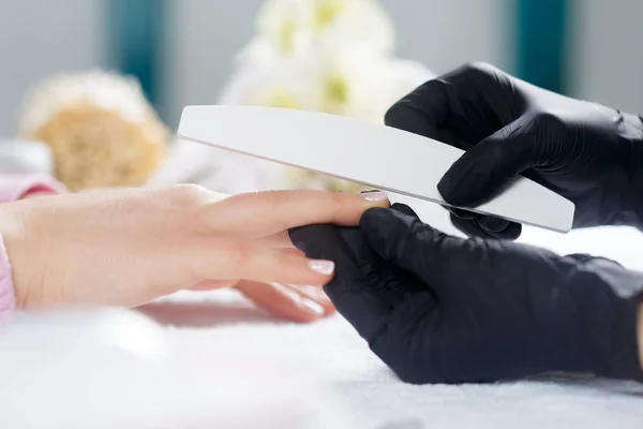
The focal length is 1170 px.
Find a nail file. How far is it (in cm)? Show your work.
Location: (364, 157)
Edges: (184, 112), (573, 211)
Apparent size = sqrt((573 - 184)^2 + (211 - 112)^2) = 401 px
True size: about 17.3 cm
Depth = focal length * true size / apparent size = 1170 * 17.3 / 401 = 50.5 cm
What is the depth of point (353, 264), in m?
0.493
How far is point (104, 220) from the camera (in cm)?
54.7
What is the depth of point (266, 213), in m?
0.525
